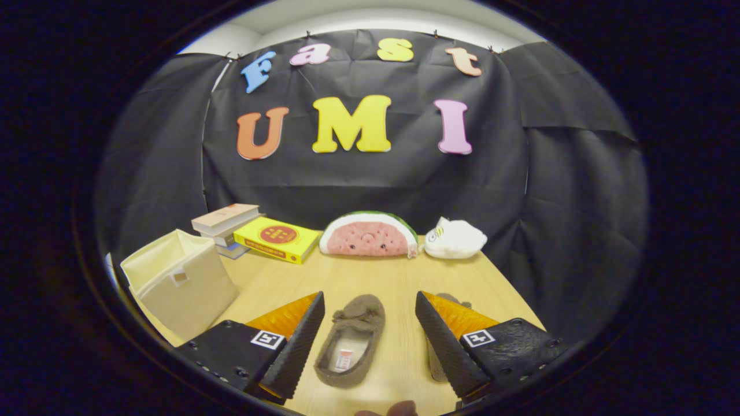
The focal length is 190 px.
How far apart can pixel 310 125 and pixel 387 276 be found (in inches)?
31.42

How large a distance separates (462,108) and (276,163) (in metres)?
0.958

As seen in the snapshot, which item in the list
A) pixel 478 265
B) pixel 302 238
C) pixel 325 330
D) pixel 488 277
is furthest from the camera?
pixel 302 238

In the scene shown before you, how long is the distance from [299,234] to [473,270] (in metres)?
0.578

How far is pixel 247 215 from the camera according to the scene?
646mm

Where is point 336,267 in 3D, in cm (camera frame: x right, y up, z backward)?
(-11.3, -18.6, -50.7)

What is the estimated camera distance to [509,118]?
2.136 feet

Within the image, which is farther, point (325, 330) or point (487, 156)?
point (487, 156)

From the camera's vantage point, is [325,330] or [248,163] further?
[248,163]

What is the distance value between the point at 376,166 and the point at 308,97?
1.768 feet

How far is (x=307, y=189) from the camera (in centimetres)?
83.2

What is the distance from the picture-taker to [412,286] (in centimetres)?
42.3

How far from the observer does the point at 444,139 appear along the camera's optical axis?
73.9 cm

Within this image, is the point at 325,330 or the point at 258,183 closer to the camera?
the point at 325,330

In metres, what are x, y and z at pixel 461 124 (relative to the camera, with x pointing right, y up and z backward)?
(0.400, 0.461, -0.709)

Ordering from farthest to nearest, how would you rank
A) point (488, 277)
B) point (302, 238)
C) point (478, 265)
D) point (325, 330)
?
point (302, 238), point (478, 265), point (488, 277), point (325, 330)

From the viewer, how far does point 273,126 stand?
2.462 ft

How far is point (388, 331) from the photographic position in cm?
27.9

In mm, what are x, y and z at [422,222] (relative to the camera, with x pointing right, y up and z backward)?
(222, -64, -866)

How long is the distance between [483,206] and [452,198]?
0.175 m

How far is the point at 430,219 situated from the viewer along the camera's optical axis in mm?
860

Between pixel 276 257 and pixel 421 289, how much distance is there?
0.451 metres

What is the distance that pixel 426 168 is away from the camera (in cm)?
78.6
